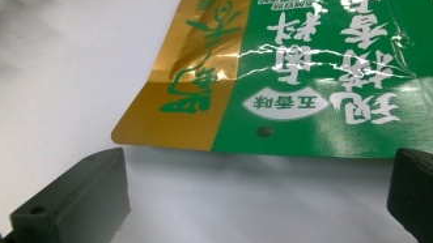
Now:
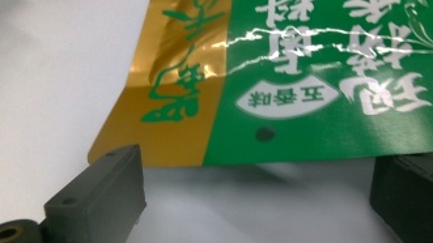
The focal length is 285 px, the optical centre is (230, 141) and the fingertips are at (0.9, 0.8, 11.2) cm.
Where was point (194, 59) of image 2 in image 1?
[210, 64]
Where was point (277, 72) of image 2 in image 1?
[279, 81]
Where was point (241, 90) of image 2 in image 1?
[248, 93]
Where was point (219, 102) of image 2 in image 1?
[228, 101]
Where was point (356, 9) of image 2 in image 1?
[351, 37]
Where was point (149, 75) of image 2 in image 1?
[170, 73]
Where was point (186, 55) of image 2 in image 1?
[203, 60]
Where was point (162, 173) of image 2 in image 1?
[174, 154]
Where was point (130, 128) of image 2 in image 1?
[149, 115]
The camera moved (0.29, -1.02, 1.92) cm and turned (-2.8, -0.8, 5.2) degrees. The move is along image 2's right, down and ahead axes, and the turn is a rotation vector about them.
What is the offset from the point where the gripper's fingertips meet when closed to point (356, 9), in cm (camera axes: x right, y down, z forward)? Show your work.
Same point in image 1: (351, 37)
Lens distortion: small
With the camera's turn undone = (351, 37) rotated by (2.8, 0.8, -5.2) degrees = (347, 9)
Disparity in x = 347 - 356 = -9 px, too small to triangulate
Estimated depth ~ 12.4 cm
Right of the camera = (x - centre x) * depth / focal length = (356 - 230) * 12.4 / 285 = 5.5 cm
Down from the camera = (y - centre y) * depth / focal length = (9 - 141) * 12.4 / 285 = -5.7 cm
From the fingertips = (right, down, depth) - fingertips = (5.5, -5.7, 12.4) - (0.9, 0.8, 11.2) = (4.6, -6.5, 1.2) cm
Is that point where the fingertips would close? no
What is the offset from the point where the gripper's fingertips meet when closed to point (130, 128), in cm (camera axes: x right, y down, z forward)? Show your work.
Same point in image 1: (149, 115)
Lens distortion: small
With the camera's turn undone = (149, 115) rotated by (2.8, 0.8, -5.2) degrees = (150, 108)
Disparity in x = 150 - 130 = 20 px
Pixels from centre = 150 - 230 = -80 px
Depth = (focal length * move right - pixels from centre * move ahead) / disparity = (285 * 0.29 - (-80) * 1.92) / 20 = (82.65 - (-153.6)) / 20 = 236.25 / 20 = 11.8 cm
Right of the camera = (x - centre x) * depth / focal length = (130 - 230) * 11.8 / 285 = -4.1 cm
Down from the camera = (y - centre y) * depth / focal length = (128 - 141) * 11.8 / 285 = -0.5 cm
From the fingertips = (right, down, depth) - fingertips = (-4.1, -0.5, 11.8) - (0.9, 0.8, 11.2) = (-5.0, -1.3, 0.6) cm
Is that point where the fingertips would close? no
